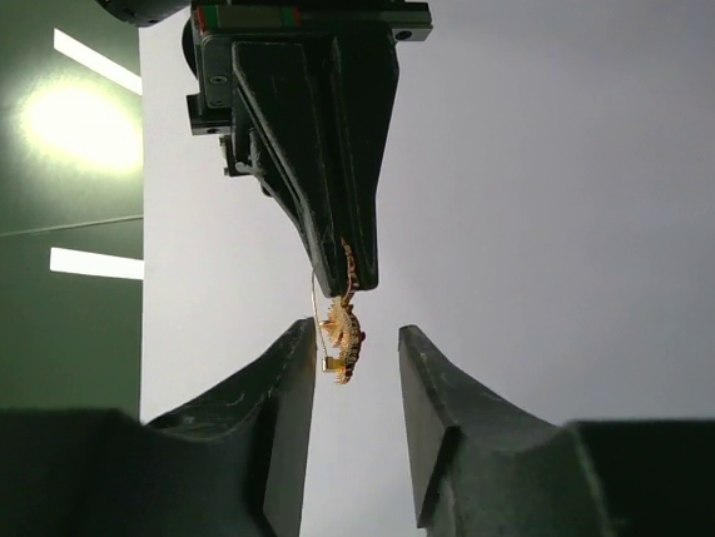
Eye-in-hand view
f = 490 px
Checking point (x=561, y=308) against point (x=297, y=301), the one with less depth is point (x=561, y=308).
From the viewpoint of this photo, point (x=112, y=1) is 23 cm away.
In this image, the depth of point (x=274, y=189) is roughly 19 cm.
